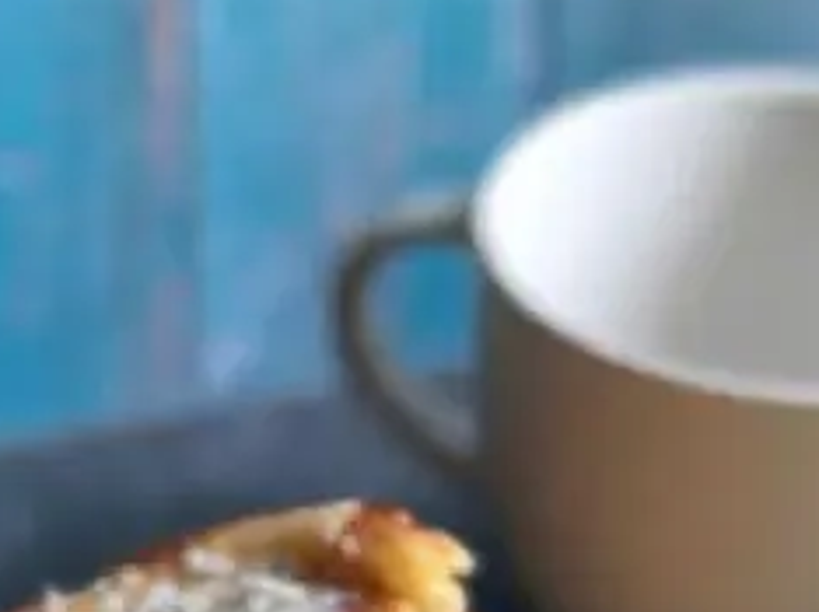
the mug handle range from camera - 0.700 m
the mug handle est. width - 0.026 m
